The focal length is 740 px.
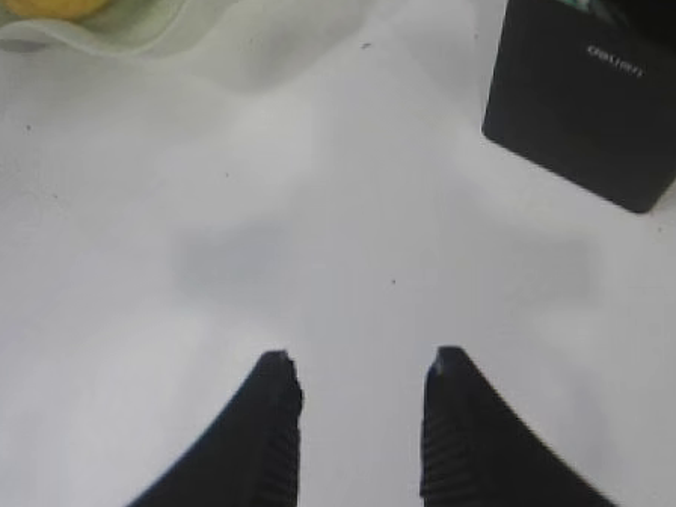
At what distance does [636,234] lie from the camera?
28.5 cm

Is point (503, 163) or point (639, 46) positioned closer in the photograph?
point (639, 46)

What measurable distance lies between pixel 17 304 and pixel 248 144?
0.113 metres

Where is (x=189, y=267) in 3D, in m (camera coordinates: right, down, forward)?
(-0.060, 0.006, 0.302)

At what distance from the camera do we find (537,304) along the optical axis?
0.921ft

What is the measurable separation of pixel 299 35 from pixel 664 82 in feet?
0.566

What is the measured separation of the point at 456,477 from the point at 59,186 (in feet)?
0.888

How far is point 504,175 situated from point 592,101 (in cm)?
6.4

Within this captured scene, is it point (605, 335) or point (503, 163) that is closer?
point (605, 335)

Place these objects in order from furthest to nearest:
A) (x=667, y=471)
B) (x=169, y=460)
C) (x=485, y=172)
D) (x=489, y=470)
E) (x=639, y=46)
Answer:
(x=485, y=172) > (x=169, y=460) > (x=667, y=471) > (x=639, y=46) > (x=489, y=470)

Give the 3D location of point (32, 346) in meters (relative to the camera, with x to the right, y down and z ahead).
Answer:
(-0.119, 0.036, 0.298)

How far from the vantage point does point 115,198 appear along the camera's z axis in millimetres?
316

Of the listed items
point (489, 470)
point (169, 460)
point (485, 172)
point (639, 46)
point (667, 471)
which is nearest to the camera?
point (489, 470)

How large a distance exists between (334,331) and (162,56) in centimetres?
15.1

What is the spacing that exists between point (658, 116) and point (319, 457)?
6.46 inches

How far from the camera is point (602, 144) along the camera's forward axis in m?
0.259

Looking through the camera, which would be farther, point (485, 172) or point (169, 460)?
point (485, 172)

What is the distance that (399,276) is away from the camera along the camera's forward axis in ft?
0.953

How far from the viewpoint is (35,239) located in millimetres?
314

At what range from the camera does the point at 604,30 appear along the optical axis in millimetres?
209

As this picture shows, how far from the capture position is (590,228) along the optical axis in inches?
11.34

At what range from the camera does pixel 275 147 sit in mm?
315

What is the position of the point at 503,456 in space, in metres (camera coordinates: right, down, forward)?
(0.019, 0.023, 0.085)
